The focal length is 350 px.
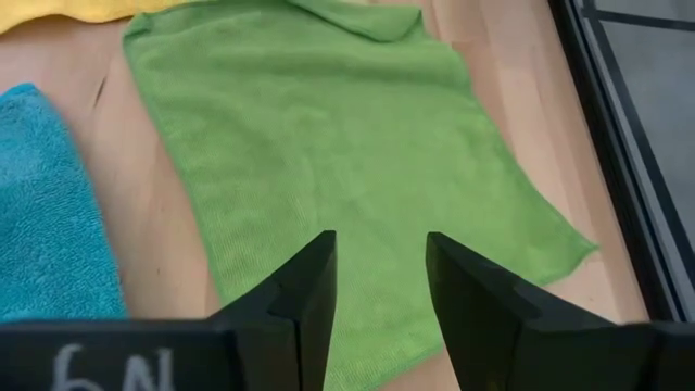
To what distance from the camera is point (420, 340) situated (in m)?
0.259

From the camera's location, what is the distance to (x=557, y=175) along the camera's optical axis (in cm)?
34.9

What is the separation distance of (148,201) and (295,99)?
147 mm

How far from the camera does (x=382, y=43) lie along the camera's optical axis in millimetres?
360

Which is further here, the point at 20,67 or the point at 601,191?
the point at 601,191

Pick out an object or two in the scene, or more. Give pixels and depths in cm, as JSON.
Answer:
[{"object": "black frame rail", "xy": [608, 163], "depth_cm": 36.1}]

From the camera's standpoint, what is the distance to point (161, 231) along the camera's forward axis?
0.257 meters

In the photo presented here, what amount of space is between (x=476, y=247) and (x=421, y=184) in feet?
0.226

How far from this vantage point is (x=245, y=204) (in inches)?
10.77

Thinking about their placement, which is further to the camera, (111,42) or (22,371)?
(111,42)

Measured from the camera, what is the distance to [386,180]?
0.984 feet

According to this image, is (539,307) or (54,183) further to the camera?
(54,183)

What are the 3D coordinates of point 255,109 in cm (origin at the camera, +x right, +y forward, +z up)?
(-8.0, 30.4, 7.6)

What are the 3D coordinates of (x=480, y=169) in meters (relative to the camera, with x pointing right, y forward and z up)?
(0.123, 0.325, 0.025)

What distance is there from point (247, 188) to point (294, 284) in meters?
0.217

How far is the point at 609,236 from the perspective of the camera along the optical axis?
1.102 ft

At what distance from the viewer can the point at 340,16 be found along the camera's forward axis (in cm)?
35.8

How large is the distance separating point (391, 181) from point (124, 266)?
0.211m
